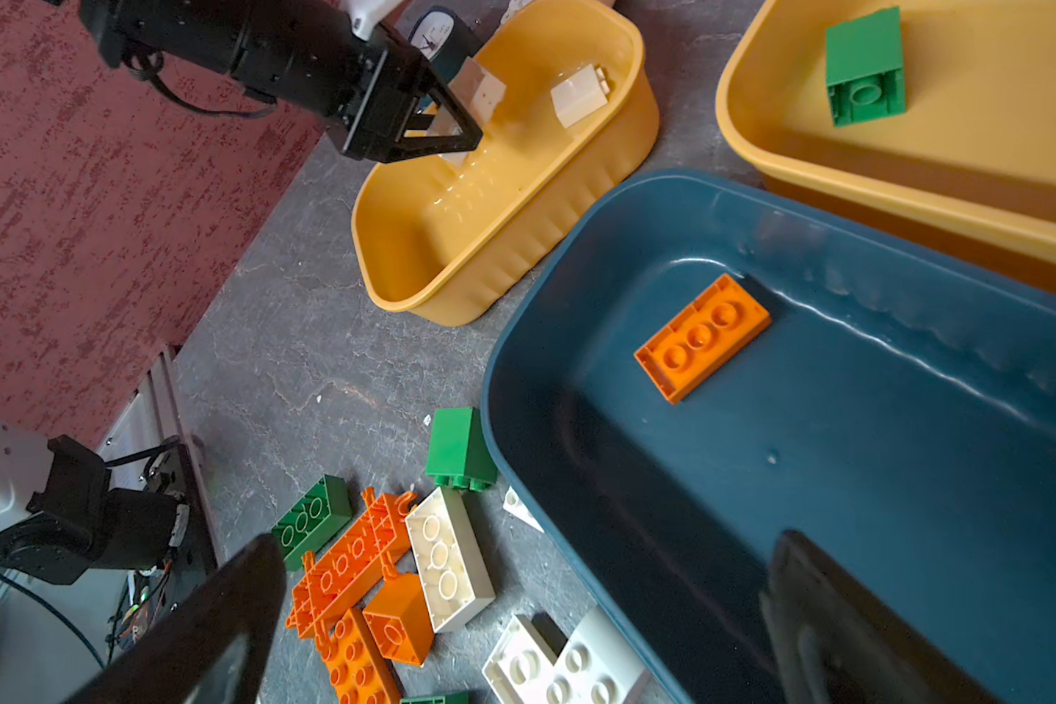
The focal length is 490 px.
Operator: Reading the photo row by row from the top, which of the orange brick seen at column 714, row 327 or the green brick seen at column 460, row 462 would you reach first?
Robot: the orange brick
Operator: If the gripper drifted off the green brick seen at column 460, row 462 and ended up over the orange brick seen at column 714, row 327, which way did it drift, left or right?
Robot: right
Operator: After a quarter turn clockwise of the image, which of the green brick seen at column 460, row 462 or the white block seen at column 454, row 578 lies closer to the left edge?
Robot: the white block
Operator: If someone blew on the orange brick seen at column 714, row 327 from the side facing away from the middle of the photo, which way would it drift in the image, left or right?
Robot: left
